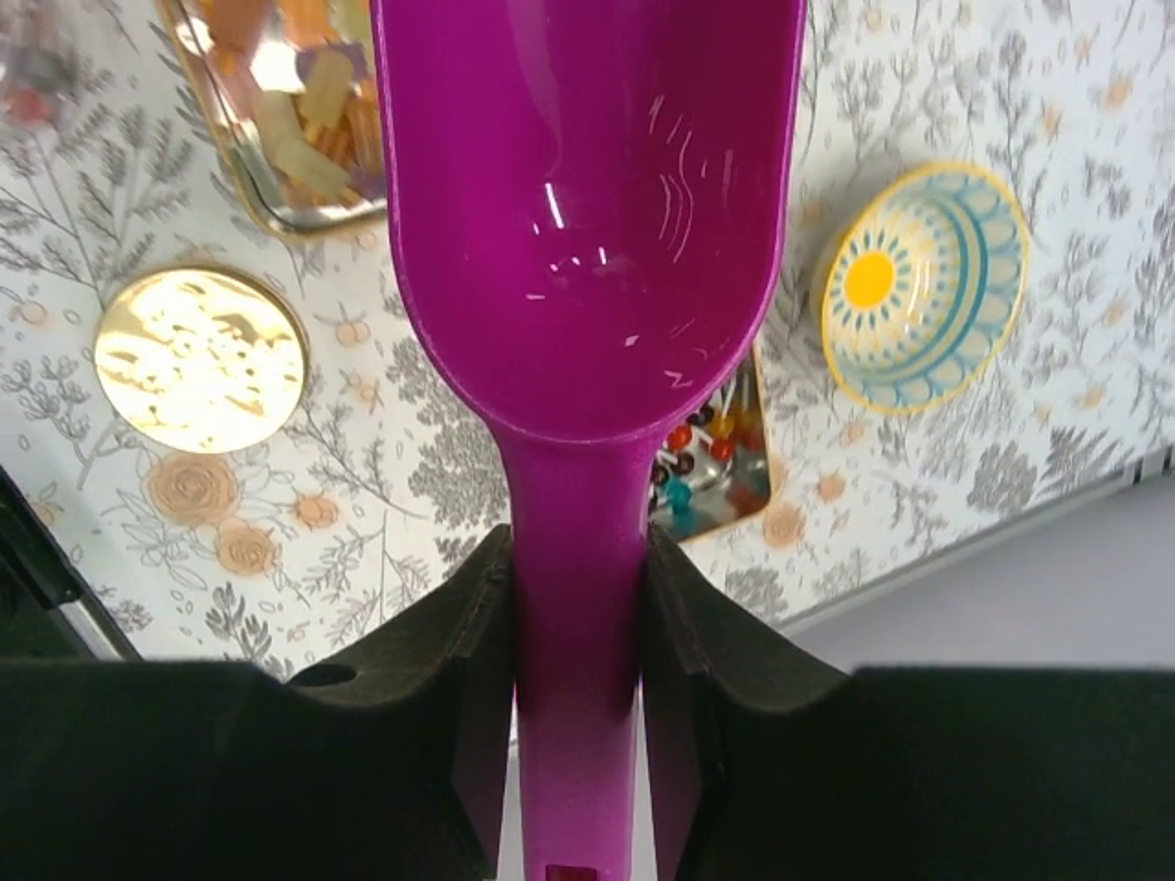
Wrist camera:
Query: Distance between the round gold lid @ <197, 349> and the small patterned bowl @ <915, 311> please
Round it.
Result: 14 inches
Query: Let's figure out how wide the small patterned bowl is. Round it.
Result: 5 inches
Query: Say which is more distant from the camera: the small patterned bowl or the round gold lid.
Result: the small patterned bowl
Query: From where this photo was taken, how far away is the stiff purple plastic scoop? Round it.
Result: 4 inches
